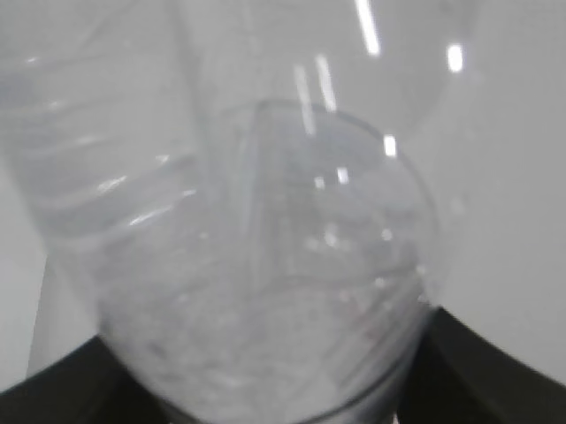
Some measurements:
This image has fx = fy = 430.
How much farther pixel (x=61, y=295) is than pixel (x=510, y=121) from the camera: 11.6 cm.
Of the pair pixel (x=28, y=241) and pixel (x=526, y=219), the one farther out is pixel (x=28, y=241).
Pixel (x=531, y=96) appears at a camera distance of 32.2 cm.
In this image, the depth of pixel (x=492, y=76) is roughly 32.6 cm.
